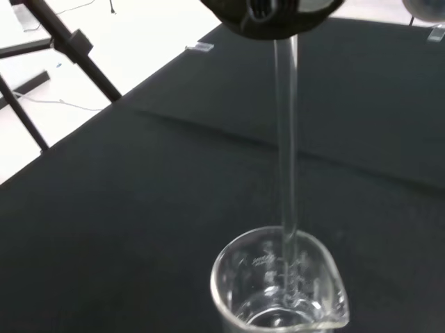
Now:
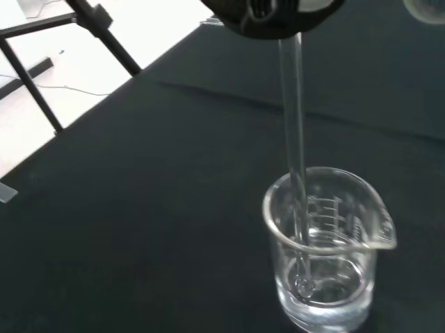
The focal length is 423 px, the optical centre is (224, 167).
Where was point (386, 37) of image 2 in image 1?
[370, 71]
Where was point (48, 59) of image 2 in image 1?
[44, 72]
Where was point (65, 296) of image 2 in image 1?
out of view
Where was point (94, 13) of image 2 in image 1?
[72, 39]
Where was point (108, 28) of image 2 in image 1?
[88, 54]
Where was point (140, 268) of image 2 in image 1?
[93, 319]
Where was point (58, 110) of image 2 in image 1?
[51, 125]
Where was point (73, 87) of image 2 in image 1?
[68, 102]
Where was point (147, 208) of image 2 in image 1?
[108, 250]
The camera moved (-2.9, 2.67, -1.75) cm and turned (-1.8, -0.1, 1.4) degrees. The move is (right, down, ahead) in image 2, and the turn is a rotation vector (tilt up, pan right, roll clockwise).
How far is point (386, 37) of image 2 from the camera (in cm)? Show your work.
In image 1: (370, 71)
Lens distortion: small
Corrected for the turn = (370, 71) rotated by (1.8, 0.1, -1.4) degrees = (369, 53)
Disparity in x = 369 - 386 = -17 px
Pixels from centre = 369 - 224 = 145 px
Depth = (focal length · move right - pixels from centre · move ahead) / disparity = (423 · (-2.9) - 145 · (-1.75)) / (-17) = (-1226.7 - (-253.75)) / (-17) = -972.95 / (-17) = 57.2 cm
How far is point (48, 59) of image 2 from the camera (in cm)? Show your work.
In image 1: (44, 72)
Lens distortion: small
Corrected for the turn = (44, 72) rotated by (1.8, 0.1, -1.4) degrees = (41, 62)
Disparity in x = 41 - 48 = -7 px, too small to triangulate
Depth ≈ 236.2 cm
